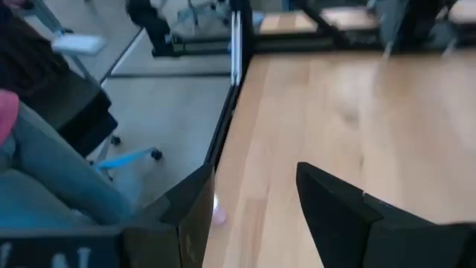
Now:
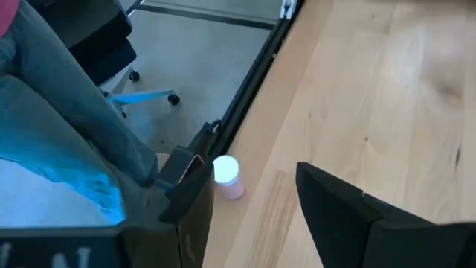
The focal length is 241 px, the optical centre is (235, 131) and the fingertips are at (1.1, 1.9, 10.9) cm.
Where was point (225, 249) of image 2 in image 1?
[220, 262]
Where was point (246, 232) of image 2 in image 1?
[232, 246]
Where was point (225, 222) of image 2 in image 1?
[216, 242]
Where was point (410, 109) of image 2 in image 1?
[328, 135]
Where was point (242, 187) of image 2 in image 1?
[224, 213]
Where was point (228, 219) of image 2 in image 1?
[217, 239]
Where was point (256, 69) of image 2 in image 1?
[221, 124]
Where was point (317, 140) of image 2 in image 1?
[272, 169]
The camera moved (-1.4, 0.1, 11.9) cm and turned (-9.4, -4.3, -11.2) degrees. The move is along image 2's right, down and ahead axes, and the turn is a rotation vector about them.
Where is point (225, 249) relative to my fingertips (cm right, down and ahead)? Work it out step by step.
In image 1: (220, 262)
Lens distortion: small
With the camera's turn undone = (220, 262) rotated by (9.4, 4.3, 11.2) degrees = (219, 211)
Disparity in y = 211 - 249 = -38 px
Pixels from centre = 211 - 131 = 80 px
Depth = (focal length * move down - pixels from centre * move ahead) / disparity = (241 * 0.1 - 80 * 11.9) / (-38) = (24.1 - 952) / (-38) = -927.9 / (-38) = 24.4 cm
Right of the camera ≈ -1.0 cm
Down from the camera ≈ 12.1 cm
From the fingertips = (right, down, depth) - fingertips = (-1.0, 12.1, 24.4) - (1.1, 1.9, 10.9) = (-2.1, 10.2, 13.5) cm
Is that point where the fingertips would close? no
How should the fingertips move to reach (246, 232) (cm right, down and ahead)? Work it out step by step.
In image 1: (232, 246)
Lens distortion: small
With the camera's turn undone = (232, 246) rotated by (9.4, 4.3, 11.2) degrees = (232, 200)
Disparity in y = 200 - 232 = -32 px
Pixels from centre = 200 - 131 = 69 px
Depth = (focal length * move down - pixels from centre * move ahead) / disparity = (241 * 0.1 - 69 * 11.9) / (-32) = (24.1 - 821.1) / (-32) = -797 / (-32) = 24.9 cm
Right of the camera = (x - centre x) * depth / focal length = (246 - 235) * 24.9 / 241 = 1.1 cm
Down from the camera = (y - centre y) * depth / focal length = (232 - 131) * 24.9 / 241 = 10.4 cm
From the fingertips = (right, down, depth) - fingertips = (1.1, 10.4, 24.9) - (1.1, 1.9, 10.9) = (0.0, 8.5, 14.0) cm
Is that point where the fingertips would close? no
